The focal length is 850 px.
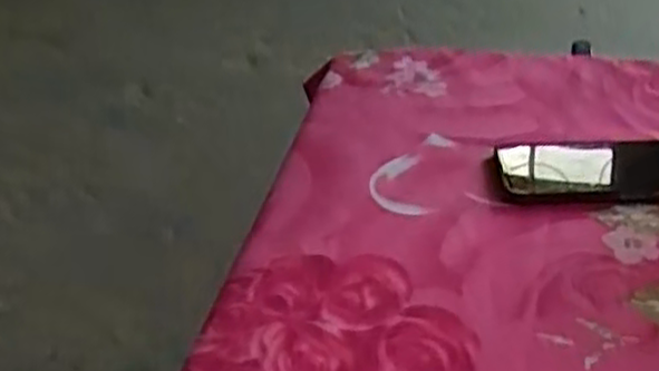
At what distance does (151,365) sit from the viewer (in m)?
1.28

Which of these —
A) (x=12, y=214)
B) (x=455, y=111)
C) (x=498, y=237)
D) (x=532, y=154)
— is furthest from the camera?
(x=12, y=214)

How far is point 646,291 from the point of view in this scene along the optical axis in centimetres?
52.3

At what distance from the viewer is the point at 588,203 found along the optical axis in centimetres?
59.5

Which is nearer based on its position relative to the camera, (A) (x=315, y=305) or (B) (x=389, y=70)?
(A) (x=315, y=305)

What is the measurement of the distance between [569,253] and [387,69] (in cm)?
28.5

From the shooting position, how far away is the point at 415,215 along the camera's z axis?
60.4cm

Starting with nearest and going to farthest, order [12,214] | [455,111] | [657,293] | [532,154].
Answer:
[657,293]
[532,154]
[455,111]
[12,214]

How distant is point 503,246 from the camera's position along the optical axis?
56.8 cm

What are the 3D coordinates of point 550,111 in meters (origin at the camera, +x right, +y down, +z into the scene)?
(0.185, -0.062, 0.708)

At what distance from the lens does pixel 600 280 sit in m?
0.53

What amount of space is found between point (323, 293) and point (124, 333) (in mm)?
866

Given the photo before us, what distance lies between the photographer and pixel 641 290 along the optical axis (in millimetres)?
524

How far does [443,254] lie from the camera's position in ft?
1.86

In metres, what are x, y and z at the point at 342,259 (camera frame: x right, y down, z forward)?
(0.009, 0.049, 0.566)

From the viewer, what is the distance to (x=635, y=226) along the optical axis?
1.889 ft

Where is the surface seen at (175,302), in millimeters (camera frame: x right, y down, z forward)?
(-328, 250, 1826)

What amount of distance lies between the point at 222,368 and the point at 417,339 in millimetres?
116

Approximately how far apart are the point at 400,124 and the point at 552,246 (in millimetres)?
169

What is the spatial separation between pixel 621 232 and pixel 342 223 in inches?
7.52

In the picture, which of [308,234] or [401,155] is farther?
[401,155]

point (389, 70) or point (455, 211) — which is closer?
point (455, 211)

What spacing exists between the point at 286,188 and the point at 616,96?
0.30 m
